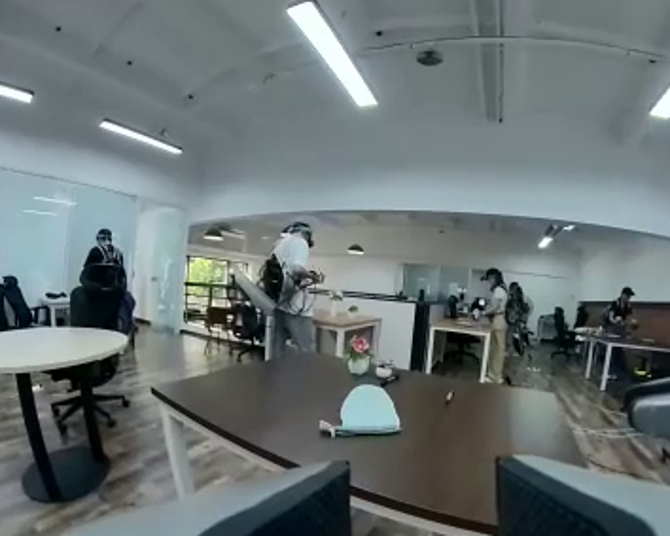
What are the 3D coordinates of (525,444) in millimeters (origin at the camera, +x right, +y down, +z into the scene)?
(429, 411, 485)

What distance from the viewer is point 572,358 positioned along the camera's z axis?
3952 mm

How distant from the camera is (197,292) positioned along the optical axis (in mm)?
5365

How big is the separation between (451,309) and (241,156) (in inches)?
173.74

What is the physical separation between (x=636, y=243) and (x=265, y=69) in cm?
574.4

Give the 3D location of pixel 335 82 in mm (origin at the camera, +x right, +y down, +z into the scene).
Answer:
(-90, -2318, 3435)

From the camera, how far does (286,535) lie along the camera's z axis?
0.176ft

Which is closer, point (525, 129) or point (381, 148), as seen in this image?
point (525, 129)

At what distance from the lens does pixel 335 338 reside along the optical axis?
9.286 ft

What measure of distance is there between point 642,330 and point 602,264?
166.7cm

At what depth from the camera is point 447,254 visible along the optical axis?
510.3 cm

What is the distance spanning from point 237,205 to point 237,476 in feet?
14.257

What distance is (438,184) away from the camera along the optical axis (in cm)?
325.2

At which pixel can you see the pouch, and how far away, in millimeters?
(366,413), 676 millimeters

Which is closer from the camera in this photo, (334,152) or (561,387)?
(561,387)

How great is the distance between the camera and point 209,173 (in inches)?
216.84

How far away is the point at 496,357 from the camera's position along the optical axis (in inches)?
112.32

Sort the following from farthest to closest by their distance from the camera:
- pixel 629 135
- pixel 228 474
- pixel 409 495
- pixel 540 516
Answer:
pixel 629 135 > pixel 228 474 > pixel 409 495 > pixel 540 516
